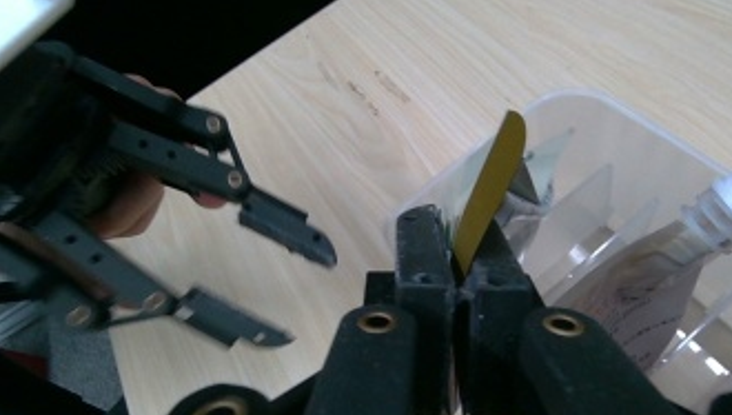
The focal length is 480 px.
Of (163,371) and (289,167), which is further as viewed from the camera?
(289,167)

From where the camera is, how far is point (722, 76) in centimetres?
30.8

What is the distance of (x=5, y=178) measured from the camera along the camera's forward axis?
16.5 cm

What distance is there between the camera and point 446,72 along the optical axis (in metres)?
0.388

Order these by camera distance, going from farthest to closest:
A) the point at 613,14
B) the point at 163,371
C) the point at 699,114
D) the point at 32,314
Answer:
the point at 32,314 > the point at 613,14 > the point at 163,371 > the point at 699,114

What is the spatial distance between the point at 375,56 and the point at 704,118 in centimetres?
25.5

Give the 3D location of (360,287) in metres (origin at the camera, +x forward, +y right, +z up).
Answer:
(0.317, -0.003, -0.052)

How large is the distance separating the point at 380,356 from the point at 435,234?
0.036 m

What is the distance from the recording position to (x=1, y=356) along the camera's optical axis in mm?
450

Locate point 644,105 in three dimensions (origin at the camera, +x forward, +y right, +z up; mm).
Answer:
(317, 190, 70)

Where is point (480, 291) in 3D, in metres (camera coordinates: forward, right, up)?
(0.073, 0.018, -0.013)

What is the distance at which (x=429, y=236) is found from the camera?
92mm

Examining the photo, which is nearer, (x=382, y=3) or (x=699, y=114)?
(x=699, y=114)

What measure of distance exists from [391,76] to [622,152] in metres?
0.220

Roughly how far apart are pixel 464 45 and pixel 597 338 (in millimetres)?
370

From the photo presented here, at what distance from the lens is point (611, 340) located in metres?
0.063

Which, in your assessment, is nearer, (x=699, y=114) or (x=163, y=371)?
(x=699, y=114)

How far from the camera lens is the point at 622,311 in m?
0.155

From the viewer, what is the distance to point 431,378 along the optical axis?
7.6 centimetres

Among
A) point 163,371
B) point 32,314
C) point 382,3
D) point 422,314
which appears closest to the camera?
point 422,314

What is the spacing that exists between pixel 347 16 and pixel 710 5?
0.301 m

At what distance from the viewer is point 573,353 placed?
6.0 centimetres

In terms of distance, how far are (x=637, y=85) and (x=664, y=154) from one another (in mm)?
144
